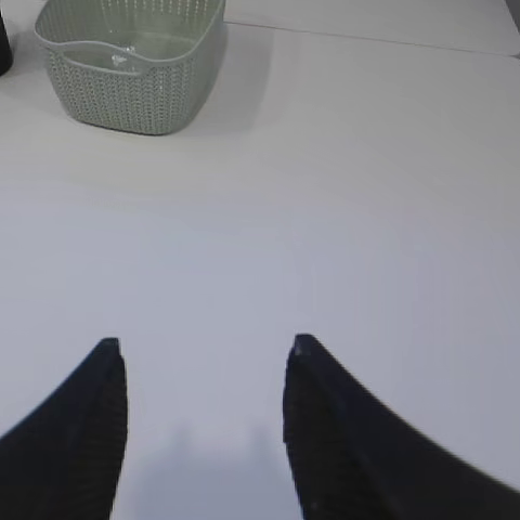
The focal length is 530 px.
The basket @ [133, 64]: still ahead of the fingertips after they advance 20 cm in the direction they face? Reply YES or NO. YES
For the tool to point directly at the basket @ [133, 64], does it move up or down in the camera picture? Shift up, then it points at the basket @ [133, 64].
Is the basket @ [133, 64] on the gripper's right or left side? Left, that's it.
